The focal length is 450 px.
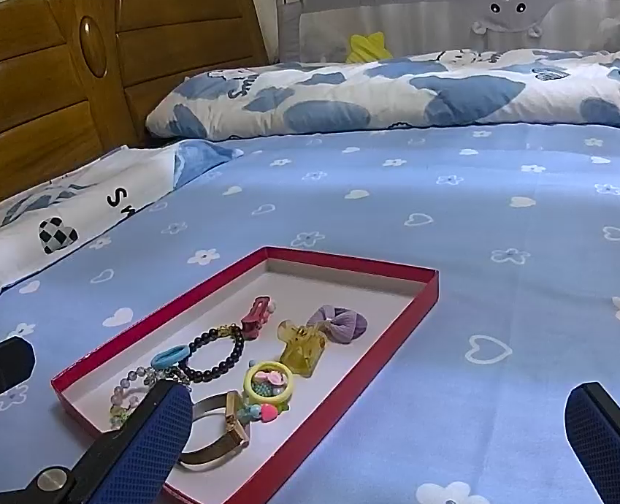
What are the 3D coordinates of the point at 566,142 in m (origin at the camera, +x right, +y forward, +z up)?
(0.504, 0.773, 0.222)

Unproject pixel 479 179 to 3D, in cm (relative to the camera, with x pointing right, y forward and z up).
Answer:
(25.8, 65.0, 11.3)

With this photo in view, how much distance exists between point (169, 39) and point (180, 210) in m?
0.90

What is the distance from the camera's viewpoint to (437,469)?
8.96 inches

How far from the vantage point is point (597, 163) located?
64.4cm

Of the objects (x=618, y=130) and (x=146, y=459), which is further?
(x=618, y=130)

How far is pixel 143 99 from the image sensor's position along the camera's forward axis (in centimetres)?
128.6

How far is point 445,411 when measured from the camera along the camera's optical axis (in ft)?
0.89

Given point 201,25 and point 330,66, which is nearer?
point 330,66

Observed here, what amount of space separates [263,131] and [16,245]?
717mm

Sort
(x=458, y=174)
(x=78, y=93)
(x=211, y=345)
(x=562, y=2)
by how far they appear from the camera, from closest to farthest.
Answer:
(x=211, y=345) → (x=458, y=174) → (x=78, y=93) → (x=562, y=2)

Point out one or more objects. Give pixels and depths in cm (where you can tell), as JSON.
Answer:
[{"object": "gold watch", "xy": [220, 435]}, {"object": "red-rimmed shallow tray", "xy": [303, 434], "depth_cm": 24.7}]

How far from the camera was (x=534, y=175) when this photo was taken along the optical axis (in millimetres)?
635

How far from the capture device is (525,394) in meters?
0.27

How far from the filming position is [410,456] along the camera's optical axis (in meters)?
0.24

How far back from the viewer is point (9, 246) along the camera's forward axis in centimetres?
62.9

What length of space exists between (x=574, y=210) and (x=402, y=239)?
23.0cm

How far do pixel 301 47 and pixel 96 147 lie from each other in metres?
1.06
